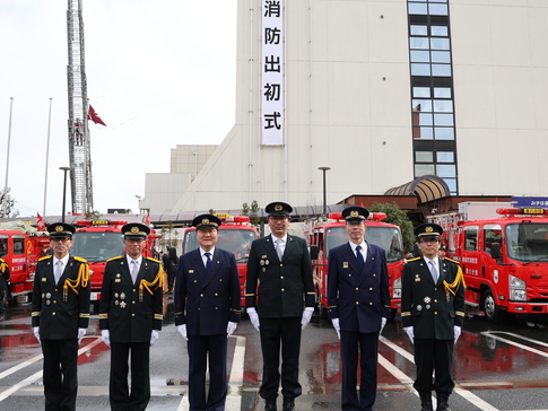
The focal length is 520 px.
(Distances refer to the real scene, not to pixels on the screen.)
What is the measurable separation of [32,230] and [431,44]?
96.1 ft

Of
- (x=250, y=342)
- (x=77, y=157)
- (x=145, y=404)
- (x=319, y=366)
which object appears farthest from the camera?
(x=77, y=157)

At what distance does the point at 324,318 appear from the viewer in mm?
13133

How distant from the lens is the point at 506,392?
20.8ft

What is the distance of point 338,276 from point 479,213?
9.16 metres

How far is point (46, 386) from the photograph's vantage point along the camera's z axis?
5212mm

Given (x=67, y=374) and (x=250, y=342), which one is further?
(x=250, y=342)

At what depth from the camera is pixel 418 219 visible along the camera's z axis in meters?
34.1

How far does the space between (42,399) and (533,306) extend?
9166 millimetres

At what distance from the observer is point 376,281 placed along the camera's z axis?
5495 mm

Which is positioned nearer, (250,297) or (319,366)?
(250,297)

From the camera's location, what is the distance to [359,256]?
18.2 feet

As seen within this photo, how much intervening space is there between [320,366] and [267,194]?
27.0 m

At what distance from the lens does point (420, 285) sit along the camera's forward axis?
5.52 metres

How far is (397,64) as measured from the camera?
1400 inches

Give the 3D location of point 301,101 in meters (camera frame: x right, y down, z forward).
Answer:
(1.81, -6.99, 34.70)

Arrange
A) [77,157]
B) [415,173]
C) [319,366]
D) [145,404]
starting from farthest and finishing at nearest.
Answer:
[77,157], [415,173], [319,366], [145,404]

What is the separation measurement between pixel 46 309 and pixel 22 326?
297 inches

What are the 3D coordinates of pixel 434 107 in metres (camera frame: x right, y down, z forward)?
(11.03, -6.73, 35.91)

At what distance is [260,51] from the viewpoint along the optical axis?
114 feet

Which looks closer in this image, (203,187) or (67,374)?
(67,374)

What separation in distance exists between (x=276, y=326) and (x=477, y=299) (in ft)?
28.7

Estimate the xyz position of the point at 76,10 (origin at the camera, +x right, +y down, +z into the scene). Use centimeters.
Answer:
(-1885, -1858, 4886)
